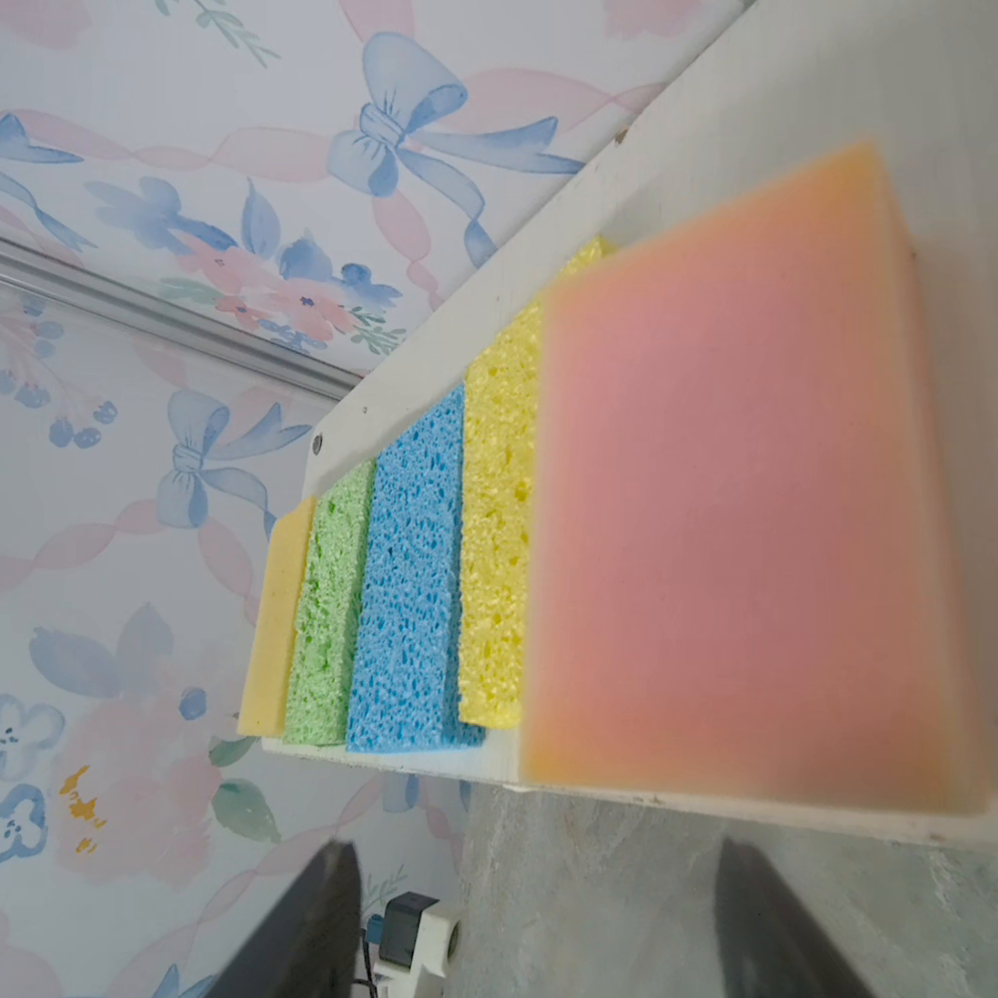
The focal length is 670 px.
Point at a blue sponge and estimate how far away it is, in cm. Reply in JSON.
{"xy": [403, 707], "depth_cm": 23.2}
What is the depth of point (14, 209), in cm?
59.0
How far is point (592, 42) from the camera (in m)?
0.358
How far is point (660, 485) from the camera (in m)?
0.130
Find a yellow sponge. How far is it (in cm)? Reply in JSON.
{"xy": [502, 379], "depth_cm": 22.8}
